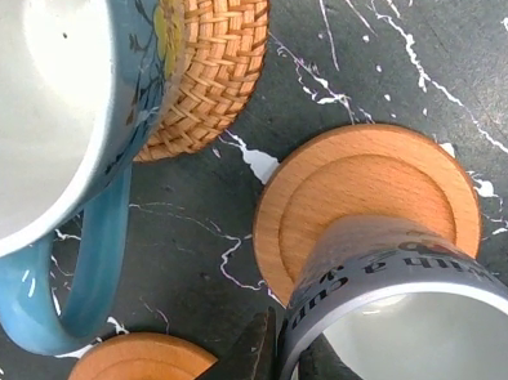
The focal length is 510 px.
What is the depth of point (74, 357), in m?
0.242
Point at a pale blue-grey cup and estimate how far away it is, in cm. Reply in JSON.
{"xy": [35, 68], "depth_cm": 16.7}
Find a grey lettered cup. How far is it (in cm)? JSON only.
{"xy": [410, 313], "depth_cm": 18.6}
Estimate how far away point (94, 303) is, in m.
0.143
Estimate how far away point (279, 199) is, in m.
0.196
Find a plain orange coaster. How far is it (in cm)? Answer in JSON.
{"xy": [375, 169], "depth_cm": 18.9}
